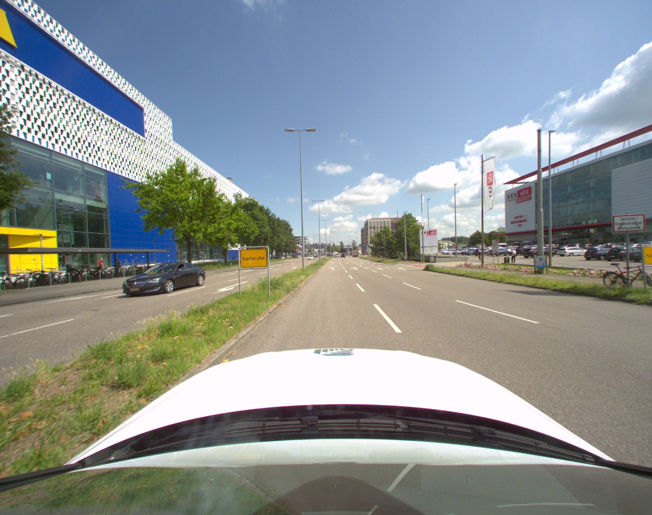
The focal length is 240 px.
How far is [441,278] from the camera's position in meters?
16.1

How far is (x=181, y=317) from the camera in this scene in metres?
4.68

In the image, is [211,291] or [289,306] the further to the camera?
[211,291]

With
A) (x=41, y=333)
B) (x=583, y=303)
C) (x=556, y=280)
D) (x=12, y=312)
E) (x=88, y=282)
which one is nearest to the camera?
(x=41, y=333)

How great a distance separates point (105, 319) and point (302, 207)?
16636 millimetres

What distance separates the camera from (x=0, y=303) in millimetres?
10312

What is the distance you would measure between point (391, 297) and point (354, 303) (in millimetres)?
1856

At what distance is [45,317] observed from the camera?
270 inches

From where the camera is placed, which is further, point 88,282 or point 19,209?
point 88,282

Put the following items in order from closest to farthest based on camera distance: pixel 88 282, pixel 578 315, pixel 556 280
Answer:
1. pixel 578 315
2. pixel 556 280
3. pixel 88 282

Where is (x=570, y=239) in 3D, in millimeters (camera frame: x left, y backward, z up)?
(-72915, -74098, 5027)

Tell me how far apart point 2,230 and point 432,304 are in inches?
1661

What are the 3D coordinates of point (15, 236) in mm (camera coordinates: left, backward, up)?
(35557, -27579, 2211)

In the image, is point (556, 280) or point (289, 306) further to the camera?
point (556, 280)

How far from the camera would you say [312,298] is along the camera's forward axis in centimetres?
877

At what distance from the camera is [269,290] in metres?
8.04

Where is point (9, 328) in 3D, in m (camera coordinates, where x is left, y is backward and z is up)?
(7.41, -5.64, -1.64)

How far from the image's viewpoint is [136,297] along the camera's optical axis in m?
9.95

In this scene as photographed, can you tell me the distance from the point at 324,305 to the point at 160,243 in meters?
55.3

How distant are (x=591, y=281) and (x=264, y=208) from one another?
55.9 m

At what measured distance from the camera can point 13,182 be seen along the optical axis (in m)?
12.0

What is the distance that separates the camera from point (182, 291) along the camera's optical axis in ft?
37.6

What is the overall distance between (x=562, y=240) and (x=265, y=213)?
82.2 m
